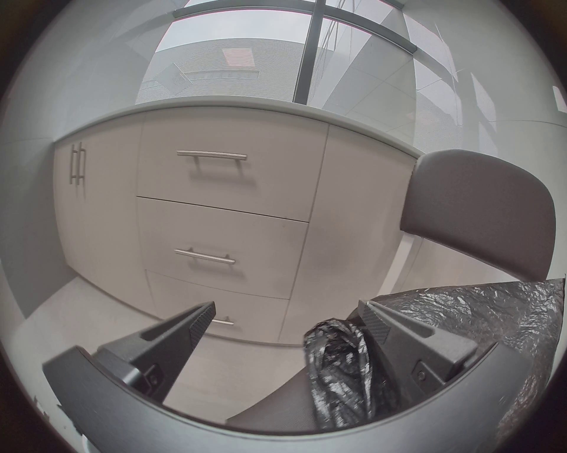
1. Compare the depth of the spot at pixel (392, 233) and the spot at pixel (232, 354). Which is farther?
The spot at pixel (232, 354)
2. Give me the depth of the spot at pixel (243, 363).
Approx. 44.5 cm
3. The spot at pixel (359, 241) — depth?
Approx. 36.1 cm
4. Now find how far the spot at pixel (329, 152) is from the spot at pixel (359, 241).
Approx. 22.7 cm
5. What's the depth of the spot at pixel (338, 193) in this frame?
Approx. 32.3 cm
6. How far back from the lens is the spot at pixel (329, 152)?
Approx. 29.5 cm
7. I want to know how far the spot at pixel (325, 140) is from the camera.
Approx. 28.8 cm
